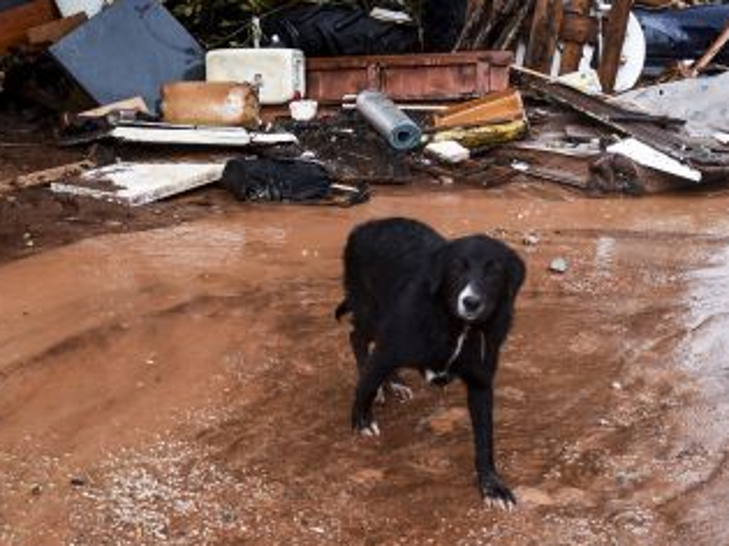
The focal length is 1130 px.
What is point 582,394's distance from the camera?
195 inches

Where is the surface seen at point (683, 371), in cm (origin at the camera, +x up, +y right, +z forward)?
(-45, 146, 524)

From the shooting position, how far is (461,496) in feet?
13.4

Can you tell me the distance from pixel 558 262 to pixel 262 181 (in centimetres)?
218

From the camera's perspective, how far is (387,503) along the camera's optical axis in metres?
4.01

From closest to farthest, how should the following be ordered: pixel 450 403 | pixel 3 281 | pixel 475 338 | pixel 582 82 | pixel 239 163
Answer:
1. pixel 475 338
2. pixel 450 403
3. pixel 3 281
4. pixel 239 163
5. pixel 582 82

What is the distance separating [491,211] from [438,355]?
3.98 meters

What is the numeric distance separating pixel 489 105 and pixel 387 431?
5.03 metres

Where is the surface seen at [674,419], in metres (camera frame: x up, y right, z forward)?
(-0.61, 1.28, 4.73)

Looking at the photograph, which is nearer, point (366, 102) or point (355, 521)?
point (355, 521)

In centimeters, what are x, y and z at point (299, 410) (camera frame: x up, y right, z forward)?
(-57, -27, 467)

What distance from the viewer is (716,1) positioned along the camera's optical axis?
38.4 ft

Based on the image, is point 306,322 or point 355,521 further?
point 306,322

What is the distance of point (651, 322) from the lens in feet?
19.2

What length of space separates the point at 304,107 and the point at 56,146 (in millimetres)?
1948

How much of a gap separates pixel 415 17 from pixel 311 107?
5.80 ft

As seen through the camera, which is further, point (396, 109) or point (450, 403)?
point (396, 109)

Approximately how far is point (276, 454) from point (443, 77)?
5.80m

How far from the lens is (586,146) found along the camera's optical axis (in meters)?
9.01

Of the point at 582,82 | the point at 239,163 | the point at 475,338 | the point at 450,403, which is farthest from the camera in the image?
the point at 582,82

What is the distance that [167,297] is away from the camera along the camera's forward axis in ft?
19.2

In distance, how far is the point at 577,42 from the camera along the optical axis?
400 inches

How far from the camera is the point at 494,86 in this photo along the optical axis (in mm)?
9523
